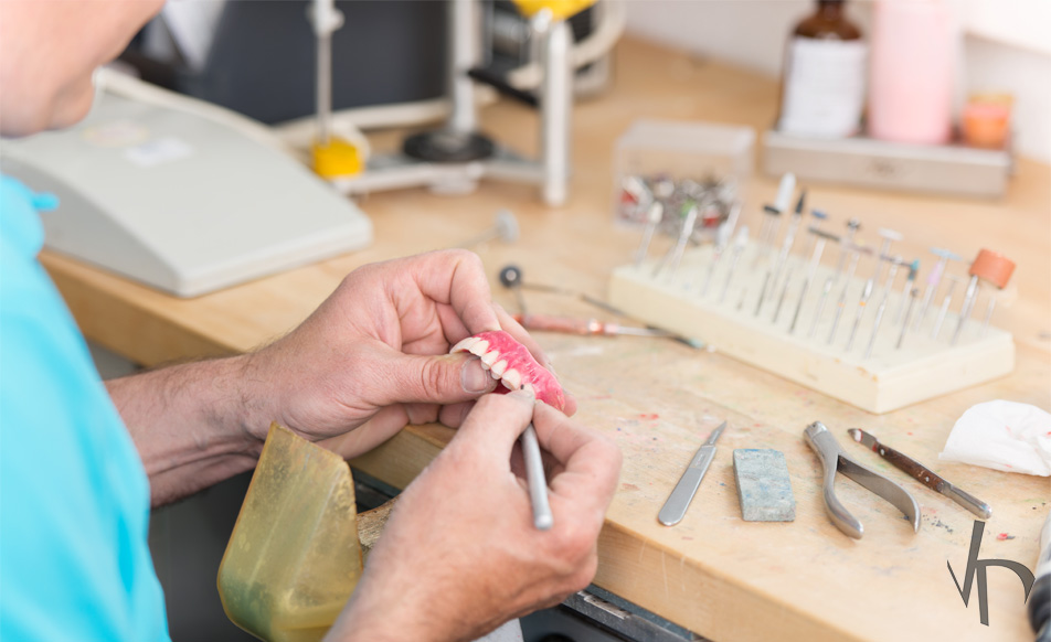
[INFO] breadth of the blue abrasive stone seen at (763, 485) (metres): 0.02
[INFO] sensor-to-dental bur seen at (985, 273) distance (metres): 0.74
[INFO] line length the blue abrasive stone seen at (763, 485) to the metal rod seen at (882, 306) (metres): 0.13
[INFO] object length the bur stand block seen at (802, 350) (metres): 0.18
